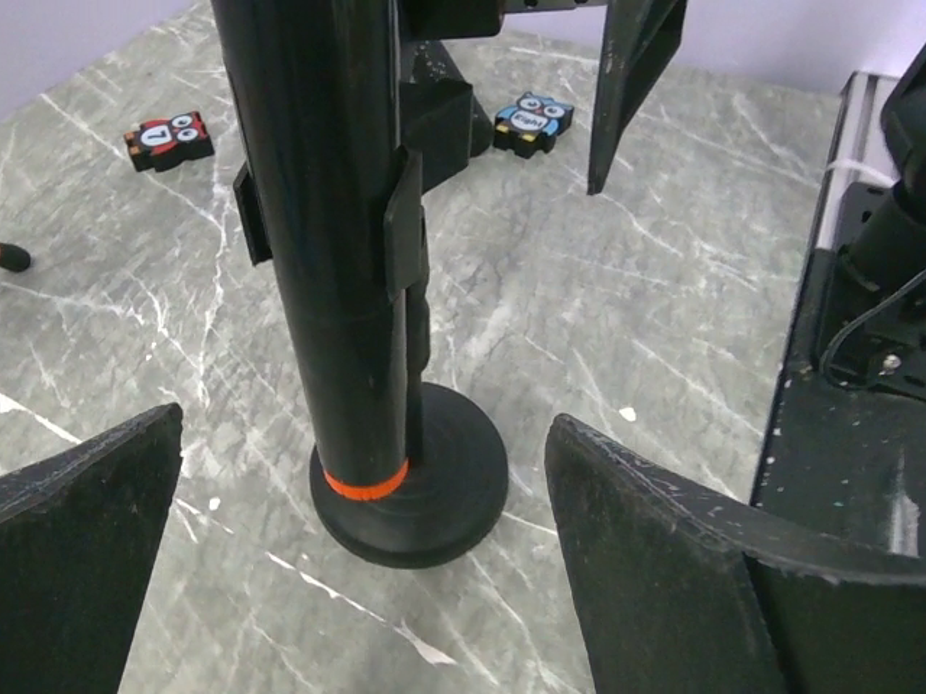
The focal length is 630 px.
(1) How far forward of the tool tip is the round-base stand seen at <408, 531>, along the tool axis? Answer in millimetres.
Solution: 48 mm.
(2) To grab the round-base stand seen at <408, 531>, do I steer left or right?
Solution: Right.
